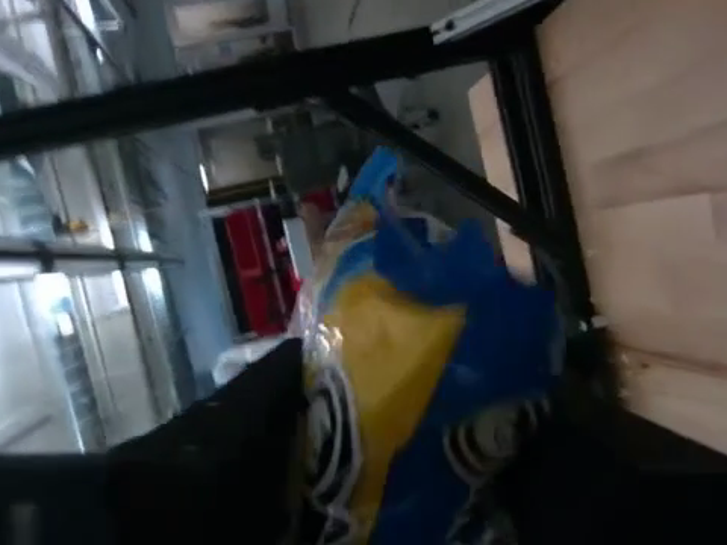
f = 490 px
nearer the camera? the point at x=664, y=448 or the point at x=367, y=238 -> The point at x=664, y=448.
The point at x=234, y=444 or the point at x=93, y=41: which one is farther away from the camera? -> The point at x=93, y=41.
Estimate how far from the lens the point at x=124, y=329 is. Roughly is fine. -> 4147mm.
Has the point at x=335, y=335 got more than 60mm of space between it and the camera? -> Yes.
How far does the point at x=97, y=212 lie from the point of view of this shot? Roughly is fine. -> 4053mm.
